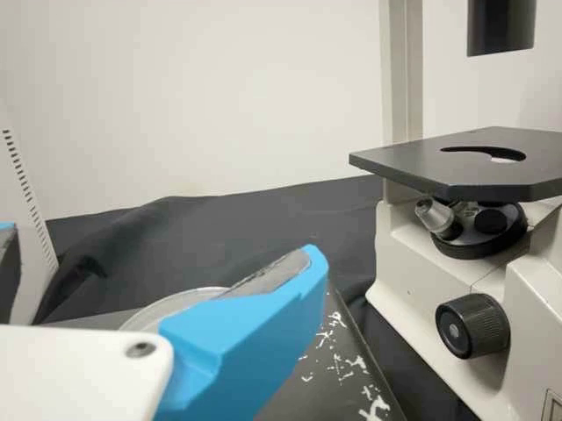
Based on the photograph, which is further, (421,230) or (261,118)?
(261,118)

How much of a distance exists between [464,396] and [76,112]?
3.101 feet

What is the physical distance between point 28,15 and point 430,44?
88.6 centimetres

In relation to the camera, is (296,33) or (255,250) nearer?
(255,250)

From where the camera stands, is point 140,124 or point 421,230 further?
point 140,124

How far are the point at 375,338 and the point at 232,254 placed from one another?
300mm

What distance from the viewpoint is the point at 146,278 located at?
57.7cm

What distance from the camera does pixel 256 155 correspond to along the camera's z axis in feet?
3.109

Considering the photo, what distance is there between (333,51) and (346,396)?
2.752 feet

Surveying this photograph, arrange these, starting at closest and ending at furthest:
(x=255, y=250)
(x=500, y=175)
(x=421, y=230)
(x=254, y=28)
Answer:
(x=500, y=175), (x=421, y=230), (x=255, y=250), (x=254, y=28)

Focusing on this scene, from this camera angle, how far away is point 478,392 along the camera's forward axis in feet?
0.957

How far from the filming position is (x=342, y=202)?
79.3 cm

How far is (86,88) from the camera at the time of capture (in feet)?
2.919

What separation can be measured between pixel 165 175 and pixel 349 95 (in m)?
0.492

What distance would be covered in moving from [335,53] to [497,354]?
76.0cm

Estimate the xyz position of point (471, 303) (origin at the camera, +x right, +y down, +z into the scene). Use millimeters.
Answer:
(133, 66, 272)

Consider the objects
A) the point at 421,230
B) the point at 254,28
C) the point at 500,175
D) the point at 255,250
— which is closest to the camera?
the point at 500,175

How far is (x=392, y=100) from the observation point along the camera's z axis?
16.64 inches

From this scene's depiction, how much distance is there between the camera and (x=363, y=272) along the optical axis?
495mm

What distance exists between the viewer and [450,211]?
0.312 m

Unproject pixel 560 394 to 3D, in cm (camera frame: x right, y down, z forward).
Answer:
(16.2, 10.8, 22.4)

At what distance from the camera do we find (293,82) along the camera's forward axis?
89.7 centimetres

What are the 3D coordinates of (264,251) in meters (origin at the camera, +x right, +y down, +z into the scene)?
(-0.027, 0.067, 0.612)
